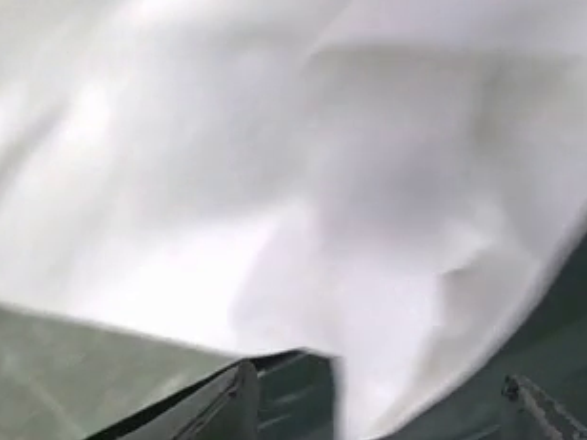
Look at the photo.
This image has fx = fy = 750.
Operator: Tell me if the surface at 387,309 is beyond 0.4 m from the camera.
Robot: no
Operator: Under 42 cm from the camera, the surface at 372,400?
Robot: yes
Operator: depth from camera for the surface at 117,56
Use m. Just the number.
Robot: 0.174
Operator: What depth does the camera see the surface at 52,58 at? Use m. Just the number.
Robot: 0.173
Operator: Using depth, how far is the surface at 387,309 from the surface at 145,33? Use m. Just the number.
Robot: 0.085
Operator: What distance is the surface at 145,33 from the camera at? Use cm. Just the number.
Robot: 17.2
